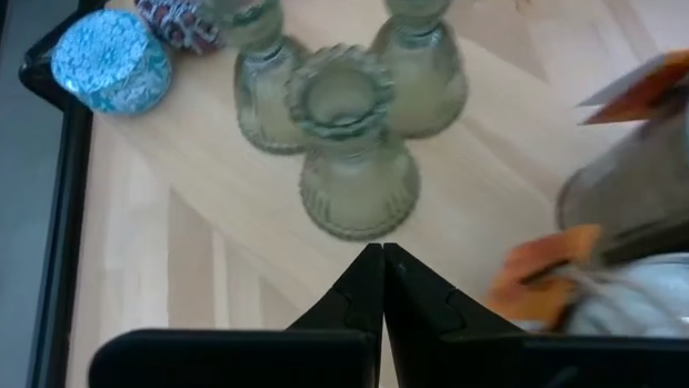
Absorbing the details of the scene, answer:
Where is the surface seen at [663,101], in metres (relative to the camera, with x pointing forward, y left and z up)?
(0.132, -0.119, 0.034)

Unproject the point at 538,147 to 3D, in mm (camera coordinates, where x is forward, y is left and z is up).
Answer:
(204, -111, 27)

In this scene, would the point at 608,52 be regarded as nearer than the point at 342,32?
No

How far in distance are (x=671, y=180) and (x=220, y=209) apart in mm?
206

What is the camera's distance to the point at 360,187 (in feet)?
0.573

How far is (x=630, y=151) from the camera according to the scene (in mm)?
136

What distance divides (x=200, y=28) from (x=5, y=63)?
56.7cm

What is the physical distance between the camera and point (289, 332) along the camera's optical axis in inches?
1.40

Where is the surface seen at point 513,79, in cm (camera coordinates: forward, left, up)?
(22.1, -10.5, 7.1)

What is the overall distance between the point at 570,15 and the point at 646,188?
1.235 ft

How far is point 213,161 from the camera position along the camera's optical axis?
0.225m

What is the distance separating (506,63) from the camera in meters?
0.225

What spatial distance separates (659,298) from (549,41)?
15.41 inches

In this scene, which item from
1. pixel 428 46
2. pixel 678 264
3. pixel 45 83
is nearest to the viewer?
pixel 678 264

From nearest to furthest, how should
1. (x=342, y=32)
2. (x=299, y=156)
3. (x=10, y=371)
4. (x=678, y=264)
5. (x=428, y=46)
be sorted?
(x=678, y=264), (x=428, y=46), (x=299, y=156), (x=342, y=32), (x=10, y=371)

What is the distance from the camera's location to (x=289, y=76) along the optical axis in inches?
7.30

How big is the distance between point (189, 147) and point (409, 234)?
0.149 meters

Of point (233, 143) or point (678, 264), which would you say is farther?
point (233, 143)

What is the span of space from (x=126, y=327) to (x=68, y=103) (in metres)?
0.279

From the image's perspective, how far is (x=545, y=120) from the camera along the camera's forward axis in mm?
209

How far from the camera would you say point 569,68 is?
383 mm

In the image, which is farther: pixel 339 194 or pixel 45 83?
pixel 45 83

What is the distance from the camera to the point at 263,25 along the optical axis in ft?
0.488
